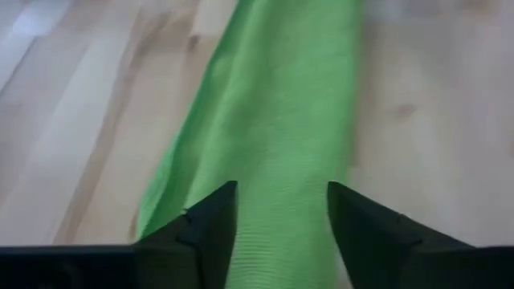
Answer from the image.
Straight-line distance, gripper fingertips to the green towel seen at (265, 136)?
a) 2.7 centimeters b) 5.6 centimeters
b) 5.6 centimeters
